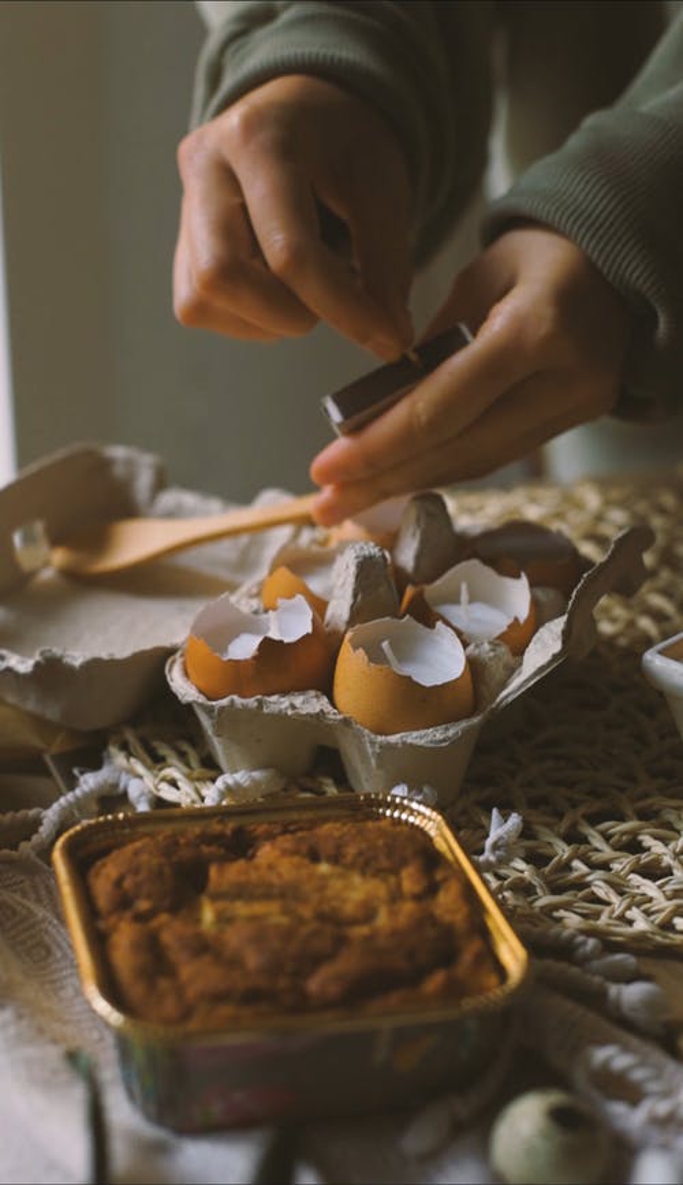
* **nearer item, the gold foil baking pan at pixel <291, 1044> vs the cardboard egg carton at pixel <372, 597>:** gold foil baking pan
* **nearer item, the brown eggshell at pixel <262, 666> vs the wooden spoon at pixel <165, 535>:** brown eggshell
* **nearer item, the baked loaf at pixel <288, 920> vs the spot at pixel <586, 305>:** baked loaf at pixel <288, 920>
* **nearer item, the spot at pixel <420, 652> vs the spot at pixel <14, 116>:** spot at pixel <420, 652>
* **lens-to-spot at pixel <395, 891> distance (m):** 0.516
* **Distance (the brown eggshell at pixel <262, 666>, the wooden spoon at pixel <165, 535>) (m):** 0.160
